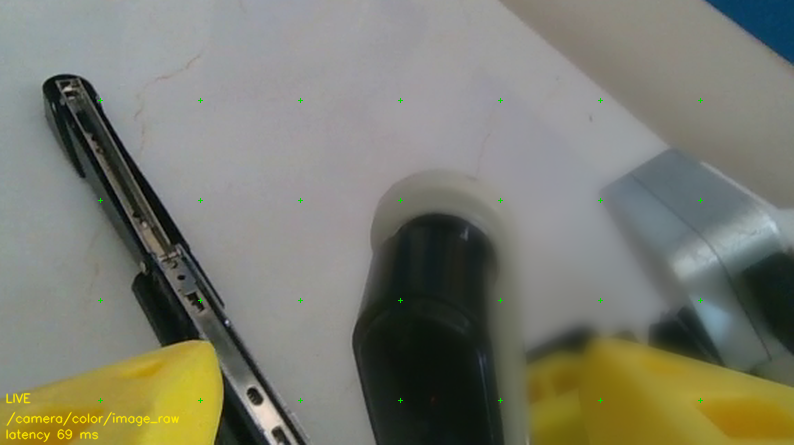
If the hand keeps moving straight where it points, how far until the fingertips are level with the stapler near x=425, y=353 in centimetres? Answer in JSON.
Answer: {"answer_cm": 0.6}
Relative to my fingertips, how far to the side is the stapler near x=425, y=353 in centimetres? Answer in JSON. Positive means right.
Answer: {"right_cm": 0.5}
